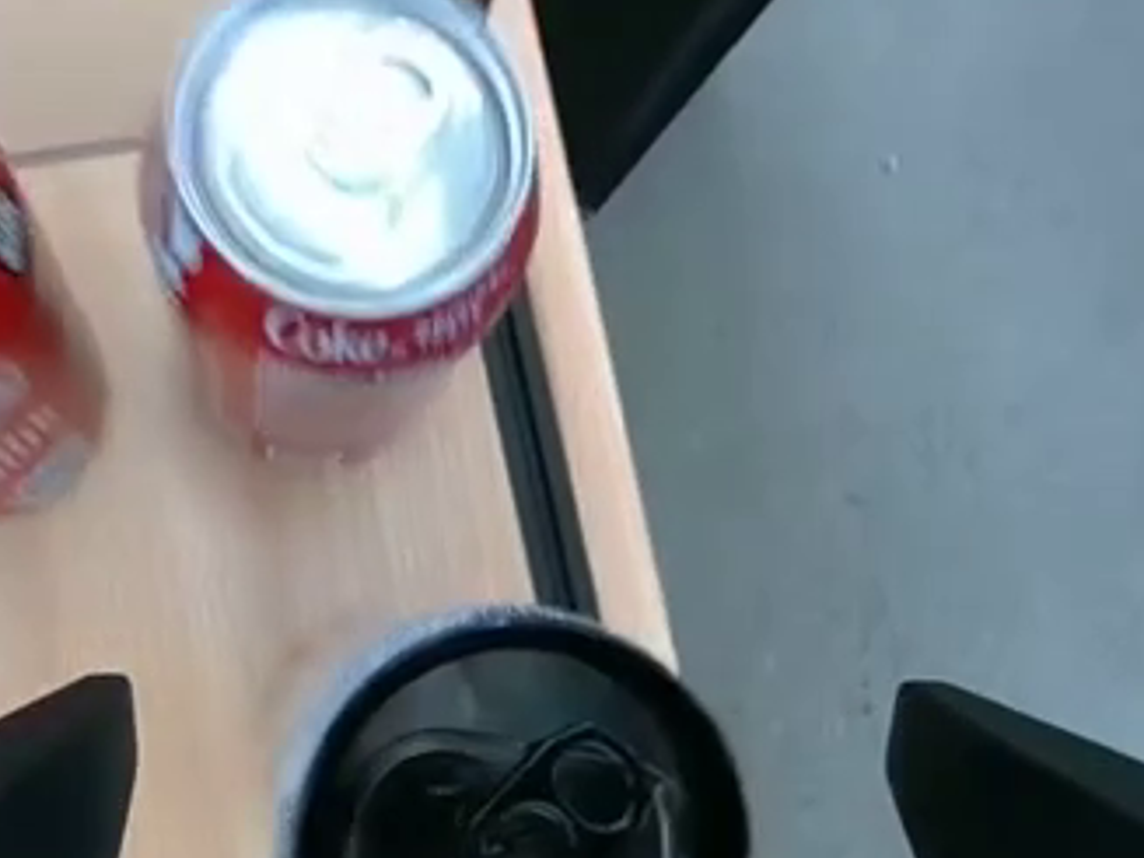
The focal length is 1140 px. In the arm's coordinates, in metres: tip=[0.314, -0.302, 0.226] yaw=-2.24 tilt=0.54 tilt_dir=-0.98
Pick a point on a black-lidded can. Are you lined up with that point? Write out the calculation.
Black-lidded can: pixel (512, 842)
Going straight down, the gripper lands at: (485, 727)
Gap right in the image ≈ 0.002 m
Gap up in the image ≈ -0.012 m
Image right, in the arm's axes = (cos(yaw), sin(yaw)) = (cos(-2.24), sin(-2.24)) = (-0.620, -0.784)
Image up, in the arm's axes = (-sin(yaw), cos(yaw)) = (0.784, -0.620)
Move = gap right · image right + gap up · image up = 0.002 · (-0.620, -0.784) + (-0.012) · (0.784, -0.620) = (-0.011, 0.006) m
Target = tip + move = (0.314, -0.302) + (-0.011, 0.006) = (0.303, -0.296) m
Distance to move = √((-0.011)² + 0.006²) = 0.013 m
Lined up (within 0.02 m)? 0.013 < 0.02, so yes
